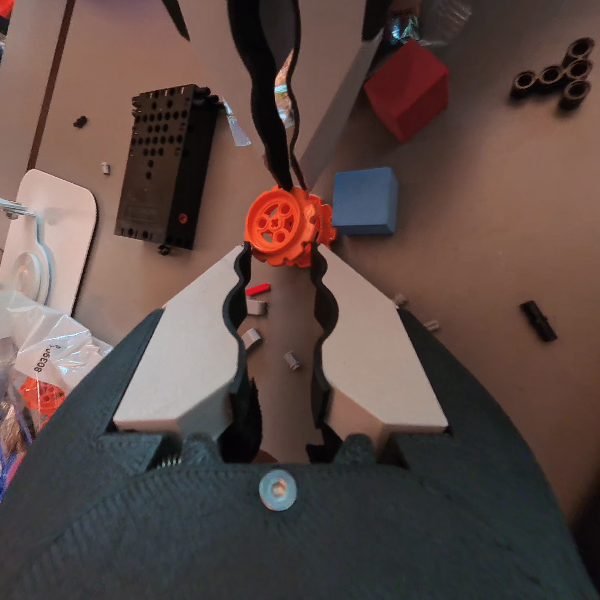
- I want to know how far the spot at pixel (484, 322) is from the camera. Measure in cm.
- 13.6cm.
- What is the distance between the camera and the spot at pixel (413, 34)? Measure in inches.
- 5.5in.
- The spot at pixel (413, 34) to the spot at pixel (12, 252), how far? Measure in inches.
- Just about 17.0in.
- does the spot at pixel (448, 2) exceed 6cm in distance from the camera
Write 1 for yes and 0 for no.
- 1
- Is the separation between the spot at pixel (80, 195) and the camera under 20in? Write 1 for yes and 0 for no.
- 1
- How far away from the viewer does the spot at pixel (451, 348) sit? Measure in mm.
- Approximately 142mm.
